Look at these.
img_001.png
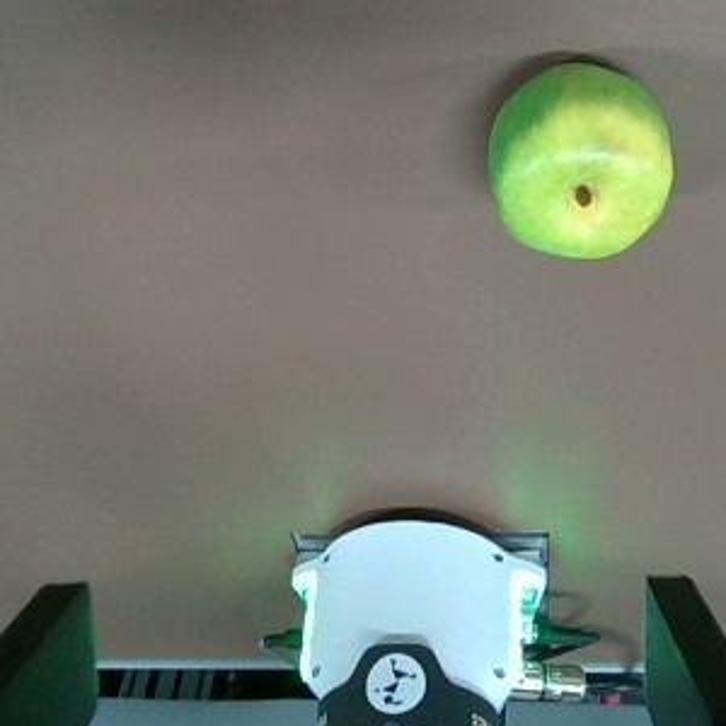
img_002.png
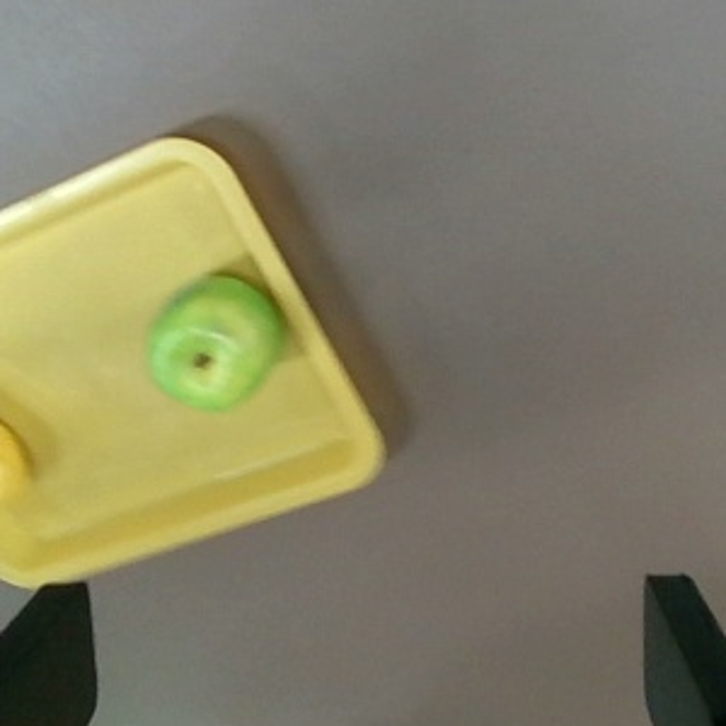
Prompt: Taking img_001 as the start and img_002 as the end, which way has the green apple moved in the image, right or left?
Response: left

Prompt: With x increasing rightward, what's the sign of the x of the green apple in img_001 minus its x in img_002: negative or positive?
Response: positive

